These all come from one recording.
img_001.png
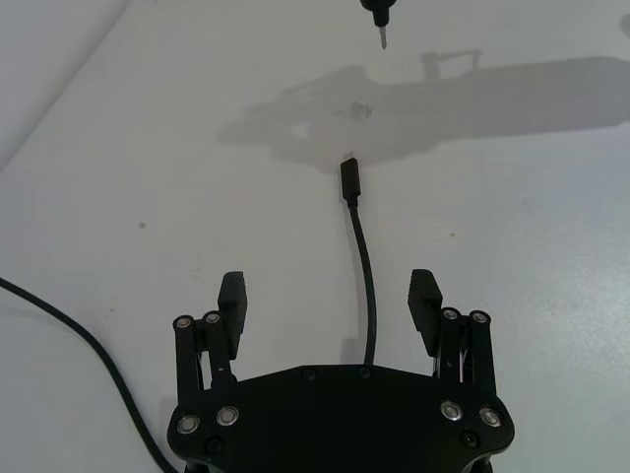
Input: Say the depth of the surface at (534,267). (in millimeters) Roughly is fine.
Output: 221
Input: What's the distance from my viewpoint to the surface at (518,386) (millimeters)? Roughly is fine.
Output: 199
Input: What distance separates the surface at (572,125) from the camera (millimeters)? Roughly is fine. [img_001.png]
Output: 257
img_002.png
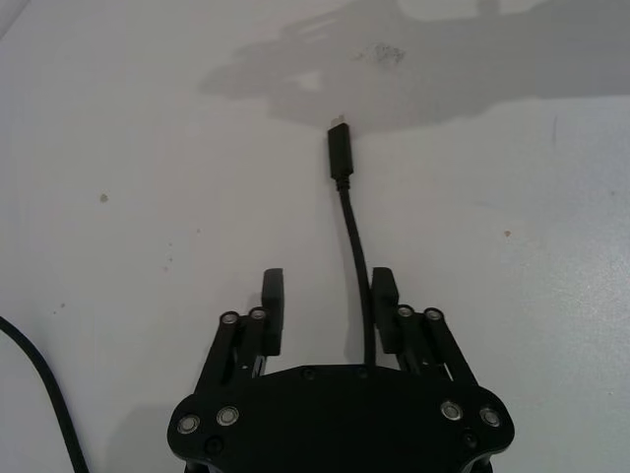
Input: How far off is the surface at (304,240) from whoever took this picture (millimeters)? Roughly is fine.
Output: 201
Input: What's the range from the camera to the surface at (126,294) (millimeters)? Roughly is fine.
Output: 216
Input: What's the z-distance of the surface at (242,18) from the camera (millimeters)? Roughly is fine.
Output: 262
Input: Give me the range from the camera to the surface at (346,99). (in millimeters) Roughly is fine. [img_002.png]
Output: 221
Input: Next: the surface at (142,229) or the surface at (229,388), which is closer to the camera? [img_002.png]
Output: surface at (229,388)
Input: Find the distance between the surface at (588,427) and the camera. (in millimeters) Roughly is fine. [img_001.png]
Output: 185
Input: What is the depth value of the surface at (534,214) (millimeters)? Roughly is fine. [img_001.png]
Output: 235
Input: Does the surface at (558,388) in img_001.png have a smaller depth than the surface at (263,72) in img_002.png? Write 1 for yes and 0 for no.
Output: 1
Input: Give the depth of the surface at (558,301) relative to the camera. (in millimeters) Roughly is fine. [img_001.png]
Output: 211
